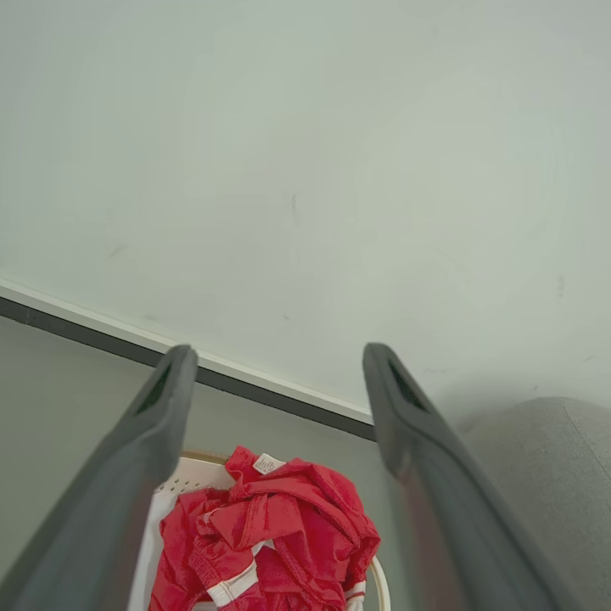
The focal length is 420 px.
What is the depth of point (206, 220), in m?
0.579
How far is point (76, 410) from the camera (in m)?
0.612
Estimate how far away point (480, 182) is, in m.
0.539
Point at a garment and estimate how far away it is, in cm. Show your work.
Location: (271, 541)
Edge pixels: (160, 528), (374, 528)
Size in pixels = 374 - 160 = 214 px
Real size ≈ 23.2 cm
Depth = focal length × real size / size in pixels = 420 × 23.2 / 214 = 45.5 cm
